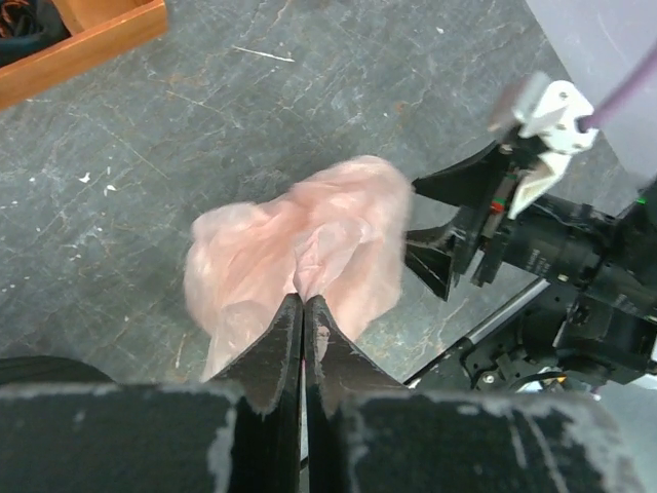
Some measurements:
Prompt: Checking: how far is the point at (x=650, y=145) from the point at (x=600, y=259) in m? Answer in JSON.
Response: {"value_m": 0.446}

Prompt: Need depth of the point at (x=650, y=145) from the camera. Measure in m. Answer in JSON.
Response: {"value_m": 0.615}

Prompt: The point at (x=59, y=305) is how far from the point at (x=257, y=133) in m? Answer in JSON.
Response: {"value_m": 0.258}

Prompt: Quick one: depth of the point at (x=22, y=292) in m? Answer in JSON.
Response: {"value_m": 0.389}

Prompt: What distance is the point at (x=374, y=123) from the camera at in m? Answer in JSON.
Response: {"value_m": 0.516}

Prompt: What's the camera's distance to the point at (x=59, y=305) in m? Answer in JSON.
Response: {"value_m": 0.396}

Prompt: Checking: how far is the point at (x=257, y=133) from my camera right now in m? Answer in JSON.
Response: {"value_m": 0.473}

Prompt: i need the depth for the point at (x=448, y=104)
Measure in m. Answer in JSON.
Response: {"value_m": 0.550}

